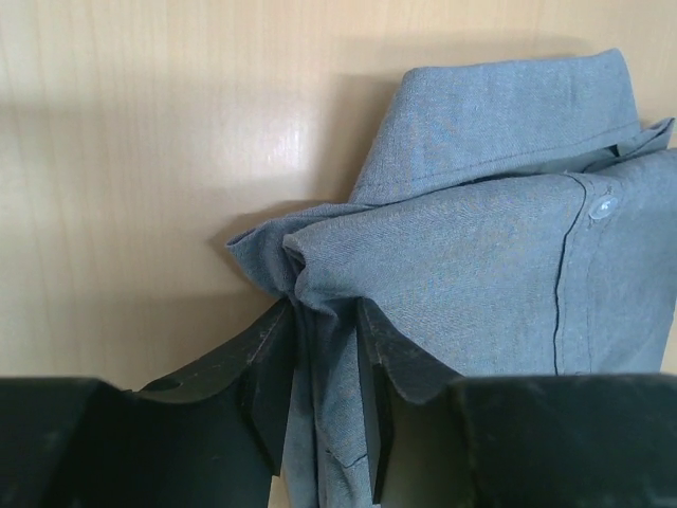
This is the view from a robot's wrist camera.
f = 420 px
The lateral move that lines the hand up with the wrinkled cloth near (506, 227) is 6.9 cm right.
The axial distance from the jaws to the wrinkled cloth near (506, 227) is 2.8 cm.
